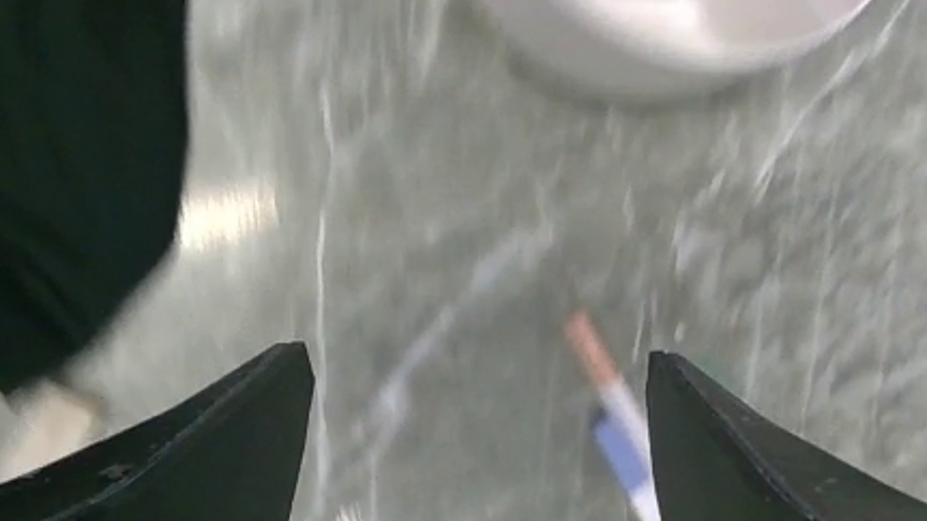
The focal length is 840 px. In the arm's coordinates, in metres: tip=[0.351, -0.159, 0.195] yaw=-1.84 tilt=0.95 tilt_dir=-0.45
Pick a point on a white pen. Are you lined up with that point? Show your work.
White pen: pixel (612, 423)
Going straight down, the gripper lands at: (383, 330)
Error right in the picture ≈ 0.091 m
Error up in the picture ≈ -0.036 m
Picture right, in the arm's axes = (cos(yaw), sin(yaw)) = (cos(-1.84), sin(-1.84)) = (-0.266, -0.964)
Picture up, in the arm's axes = (-sin(yaw), cos(yaw)) = (0.964, -0.266)
Move = error right × picture right + error up × picture up = 0.091 × (-0.266, -0.964) + (-0.036) × (0.964, -0.266) = (-0.059, -0.078) m
New position = tip + move = (0.351, -0.159) + (-0.059, -0.078) = (0.292, -0.237) m
Length of the move = √((-0.059)² + (-0.078)²) = 0.098 m
Lined up (within 0.02 m)? 0.098 ≥ 0.02, so no
